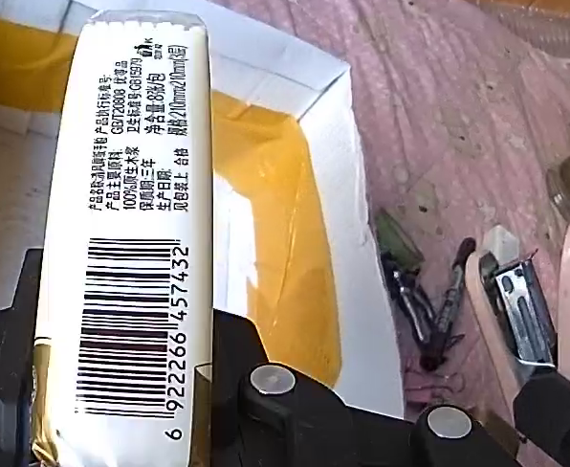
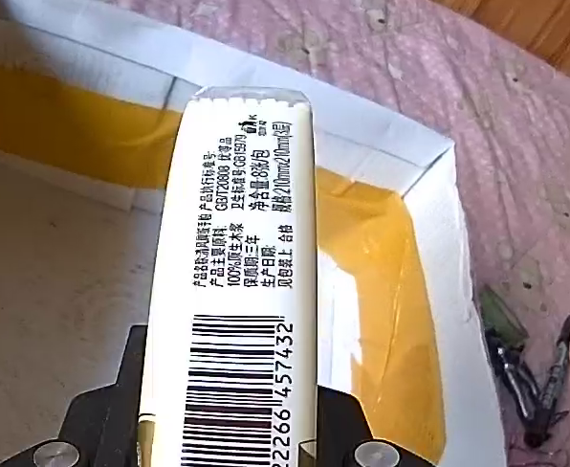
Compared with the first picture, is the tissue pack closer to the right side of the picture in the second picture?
yes

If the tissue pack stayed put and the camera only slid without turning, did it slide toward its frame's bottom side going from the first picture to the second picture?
no

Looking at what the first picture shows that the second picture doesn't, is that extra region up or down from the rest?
down

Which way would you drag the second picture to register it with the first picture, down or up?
up

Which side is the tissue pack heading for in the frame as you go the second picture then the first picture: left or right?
left

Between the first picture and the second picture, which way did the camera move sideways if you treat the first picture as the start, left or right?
left

